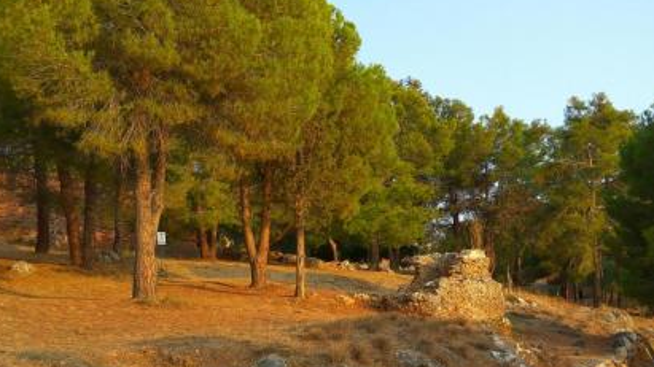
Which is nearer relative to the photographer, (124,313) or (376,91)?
(124,313)

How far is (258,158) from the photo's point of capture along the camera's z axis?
1915 centimetres

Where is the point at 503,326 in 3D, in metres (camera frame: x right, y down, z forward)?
(5.01, 4.07, 20.40)

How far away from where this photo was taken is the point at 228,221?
3960 centimetres

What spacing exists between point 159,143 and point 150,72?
5.65 feet

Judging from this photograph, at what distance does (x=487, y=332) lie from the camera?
1519 centimetres

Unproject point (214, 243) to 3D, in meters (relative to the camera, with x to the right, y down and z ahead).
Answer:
(-6.55, 3.52, 42.77)

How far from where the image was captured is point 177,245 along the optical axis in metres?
53.2

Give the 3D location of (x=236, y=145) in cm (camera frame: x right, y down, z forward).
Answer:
(-211, -89, 1718)

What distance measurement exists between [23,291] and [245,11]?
31.4 ft

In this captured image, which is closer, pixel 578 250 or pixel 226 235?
pixel 578 250

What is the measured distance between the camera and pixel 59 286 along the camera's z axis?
20827 mm

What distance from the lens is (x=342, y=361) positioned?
37.5 feet

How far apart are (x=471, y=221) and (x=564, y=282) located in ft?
36.3

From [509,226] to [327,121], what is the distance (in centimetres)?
2391

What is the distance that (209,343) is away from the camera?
11.9 metres

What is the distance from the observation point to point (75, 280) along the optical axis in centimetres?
2221

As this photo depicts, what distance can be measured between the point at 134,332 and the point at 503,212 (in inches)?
1269

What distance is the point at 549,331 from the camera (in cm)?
2532

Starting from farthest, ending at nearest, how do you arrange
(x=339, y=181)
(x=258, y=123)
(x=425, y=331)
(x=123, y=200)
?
(x=123, y=200), (x=339, y=181), (x=258, y=123), (x=425, y=331)

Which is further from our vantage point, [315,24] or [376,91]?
[376,91]

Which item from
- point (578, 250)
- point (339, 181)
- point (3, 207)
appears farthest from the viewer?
point (3, 207)

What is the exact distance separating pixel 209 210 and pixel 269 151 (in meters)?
21.1
